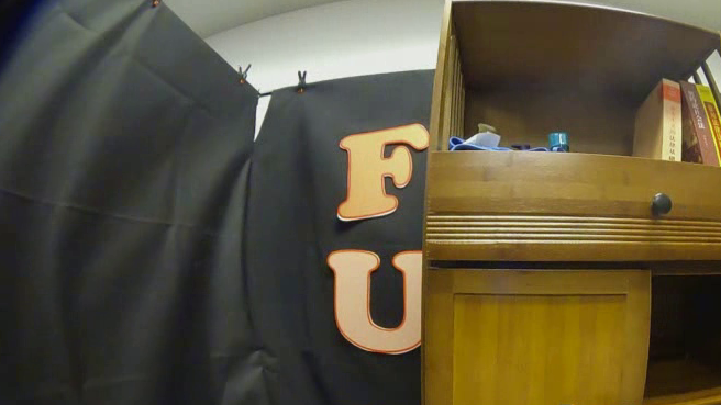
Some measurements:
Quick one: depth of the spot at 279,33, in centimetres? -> 193.4 centimetres
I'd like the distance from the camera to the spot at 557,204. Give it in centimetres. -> 34.0 centimetres
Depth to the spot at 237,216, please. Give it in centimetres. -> 103.7 centimetres
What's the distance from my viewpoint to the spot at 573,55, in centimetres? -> 65.1 centimetres
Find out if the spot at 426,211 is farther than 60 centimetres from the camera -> No
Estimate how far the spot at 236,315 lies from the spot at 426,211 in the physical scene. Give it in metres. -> 0.754 metres
